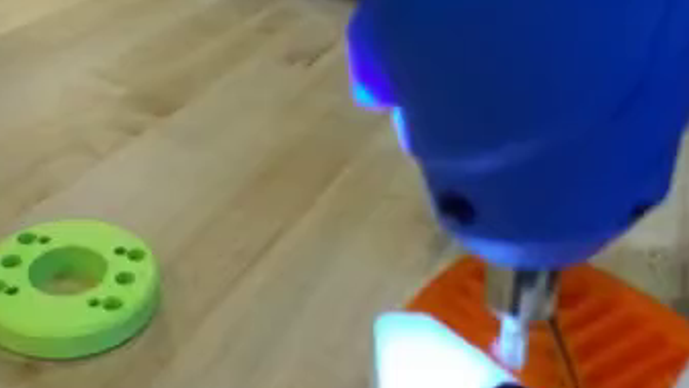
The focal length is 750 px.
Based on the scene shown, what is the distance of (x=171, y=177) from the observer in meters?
0.490

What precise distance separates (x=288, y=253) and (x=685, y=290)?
251 millimetres

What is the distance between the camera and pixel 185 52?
2.119ft

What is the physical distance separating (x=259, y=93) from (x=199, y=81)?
0.049m

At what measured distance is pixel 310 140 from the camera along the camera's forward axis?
554mm

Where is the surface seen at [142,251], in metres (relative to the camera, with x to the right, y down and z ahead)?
(-0.107, 0.030, 0.394)

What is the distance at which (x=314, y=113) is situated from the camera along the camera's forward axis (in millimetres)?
588

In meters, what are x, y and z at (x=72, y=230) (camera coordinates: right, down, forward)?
(-0.146, 0.020, 0.400)

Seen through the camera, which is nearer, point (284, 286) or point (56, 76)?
point (284, 286)

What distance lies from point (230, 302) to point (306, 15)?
1.396 ft

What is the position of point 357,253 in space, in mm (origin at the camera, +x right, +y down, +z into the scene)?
(8, 36, 452)

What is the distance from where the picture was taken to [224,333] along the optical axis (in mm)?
382

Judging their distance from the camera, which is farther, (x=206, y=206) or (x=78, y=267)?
(x=206, y=206)

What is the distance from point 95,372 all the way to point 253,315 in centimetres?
8.5

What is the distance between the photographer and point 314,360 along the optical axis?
1.233ft

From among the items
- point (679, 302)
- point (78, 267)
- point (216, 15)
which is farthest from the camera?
point (216, 15)

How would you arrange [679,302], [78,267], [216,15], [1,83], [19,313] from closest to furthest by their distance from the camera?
[19,313]
[78,267]
[679,302]
[1,83]
[216,15]

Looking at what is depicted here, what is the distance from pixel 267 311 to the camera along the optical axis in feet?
1.314

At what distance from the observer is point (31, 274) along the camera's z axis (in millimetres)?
376

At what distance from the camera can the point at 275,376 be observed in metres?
0.363

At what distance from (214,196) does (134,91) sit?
0.484ft

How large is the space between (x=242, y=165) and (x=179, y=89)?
0.115 metres

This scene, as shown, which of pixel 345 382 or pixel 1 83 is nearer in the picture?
pixel 345 382
